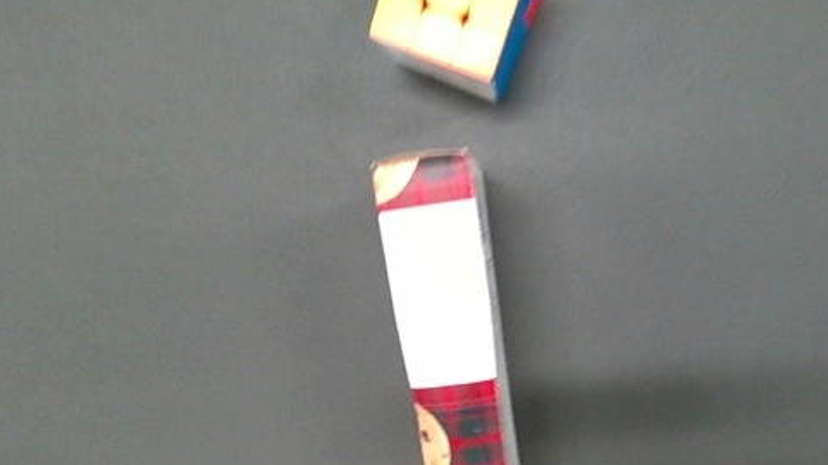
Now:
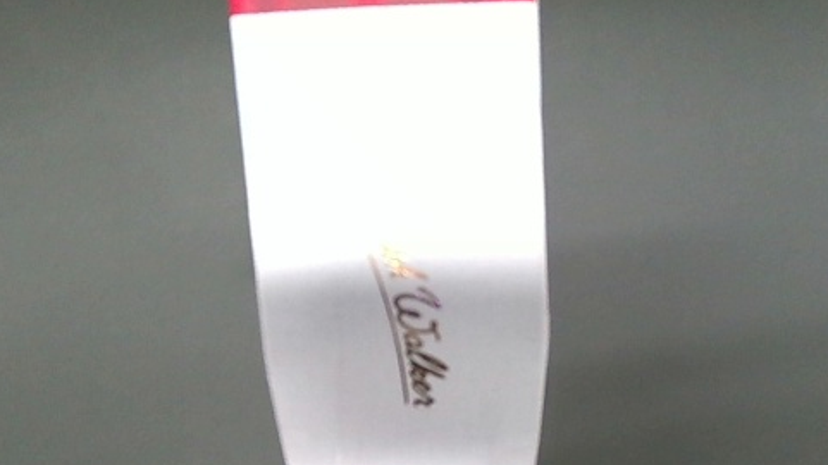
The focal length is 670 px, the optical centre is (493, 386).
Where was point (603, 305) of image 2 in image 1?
[820, 182]
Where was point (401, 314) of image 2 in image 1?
moved
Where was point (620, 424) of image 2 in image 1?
[827, 368]
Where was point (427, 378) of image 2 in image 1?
moved
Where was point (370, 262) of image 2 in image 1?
moved
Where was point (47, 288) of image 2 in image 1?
[30, 127]
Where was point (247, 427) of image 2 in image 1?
[286, 340]
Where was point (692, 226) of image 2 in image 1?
out of view
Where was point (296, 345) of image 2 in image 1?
moved
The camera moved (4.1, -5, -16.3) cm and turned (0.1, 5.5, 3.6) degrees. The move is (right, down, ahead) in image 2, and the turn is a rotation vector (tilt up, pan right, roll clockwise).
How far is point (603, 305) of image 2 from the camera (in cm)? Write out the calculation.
In image 1: (820, 182)
Lens distortion: small
With the camera's turn undone = (820, 182) rotated by (-0.1, -5.5, -3.6) degrees = (731, 174)
Parallax in y = 174 - 305 = -131 px
Pixels from centre = 174 - 386 = -212 px
Depth = (focal length · move down - pixels from centre · move ahead) / parallax = (670 · (-5) - (-212) · (-16.3)) / (-131) = (-3350 - 3455.6) / (-131) = -6805.6 / (-131) = 52.0 cm
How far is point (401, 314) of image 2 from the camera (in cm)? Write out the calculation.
In image 1: it moved, so can't triangulate
Estimated depth ≈ 9.6 cm
